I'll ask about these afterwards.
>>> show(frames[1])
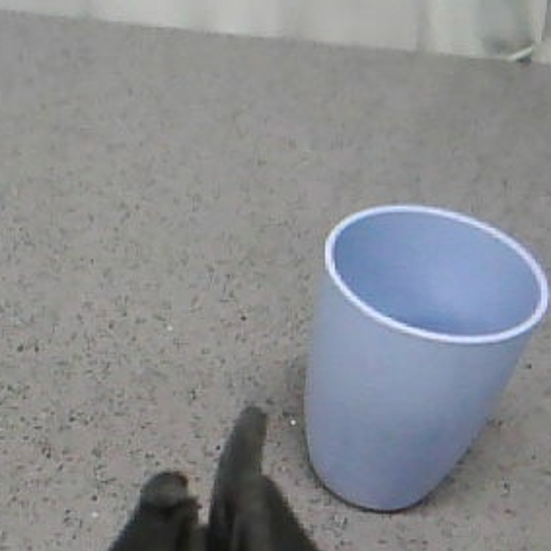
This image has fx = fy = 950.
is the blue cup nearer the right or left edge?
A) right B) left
A
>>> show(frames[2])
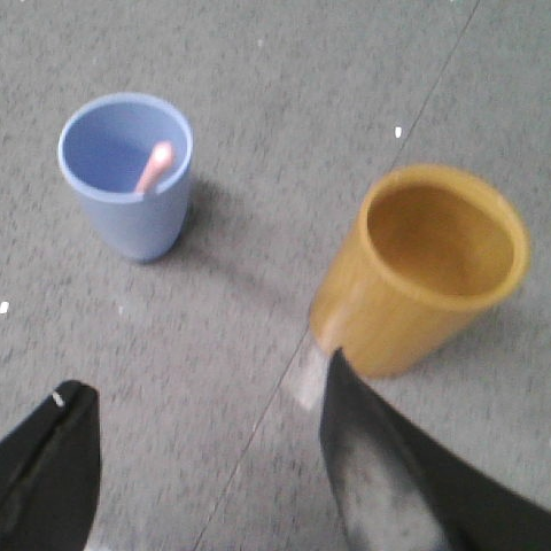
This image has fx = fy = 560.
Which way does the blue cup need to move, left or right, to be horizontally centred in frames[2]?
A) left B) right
B
